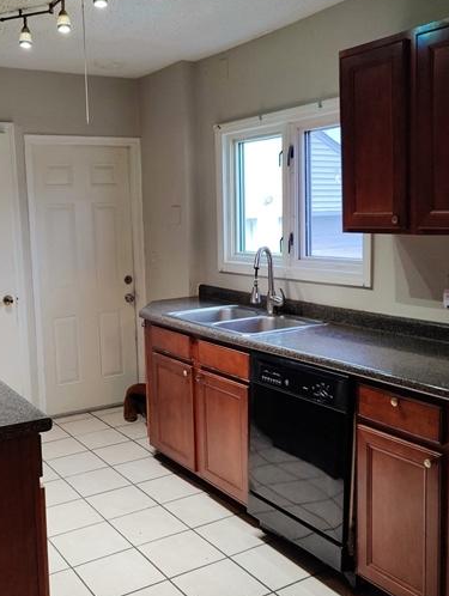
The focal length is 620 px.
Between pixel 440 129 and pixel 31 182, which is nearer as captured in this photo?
pixel 440 129

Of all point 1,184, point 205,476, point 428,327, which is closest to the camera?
point 428,327

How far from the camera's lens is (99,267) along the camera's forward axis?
4.61 m

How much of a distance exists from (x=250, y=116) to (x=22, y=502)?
2.63 meters

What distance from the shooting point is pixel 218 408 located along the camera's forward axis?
3102 mm

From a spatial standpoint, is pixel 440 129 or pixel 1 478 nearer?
pixel 1 478

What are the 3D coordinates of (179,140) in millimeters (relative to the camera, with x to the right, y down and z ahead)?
(-310, -1067, 4175)

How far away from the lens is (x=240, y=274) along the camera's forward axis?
12.7 ft

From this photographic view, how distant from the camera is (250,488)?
290 cm

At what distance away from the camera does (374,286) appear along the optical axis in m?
2.97

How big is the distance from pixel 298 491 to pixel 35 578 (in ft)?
3.94

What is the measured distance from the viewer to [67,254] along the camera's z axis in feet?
14.6

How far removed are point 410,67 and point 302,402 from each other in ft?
4.40

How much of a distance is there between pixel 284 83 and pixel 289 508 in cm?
219

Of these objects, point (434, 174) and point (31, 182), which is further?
point (31, 182)

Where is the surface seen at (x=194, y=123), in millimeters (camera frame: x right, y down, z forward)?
(-202, -1163, 4119)

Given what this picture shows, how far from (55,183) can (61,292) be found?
0.78 m

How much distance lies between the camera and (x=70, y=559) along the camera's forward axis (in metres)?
2.70

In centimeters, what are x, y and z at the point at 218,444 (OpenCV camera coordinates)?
(-3, 74, 314)

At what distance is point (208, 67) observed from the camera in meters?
3.96

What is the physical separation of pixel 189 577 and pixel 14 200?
8.93 ft

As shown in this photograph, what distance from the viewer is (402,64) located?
92.1 inches

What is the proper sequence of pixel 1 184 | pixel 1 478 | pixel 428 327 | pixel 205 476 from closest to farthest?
pixel 1 478
pixel 428 327
pixel 205 476
pixel 1 184
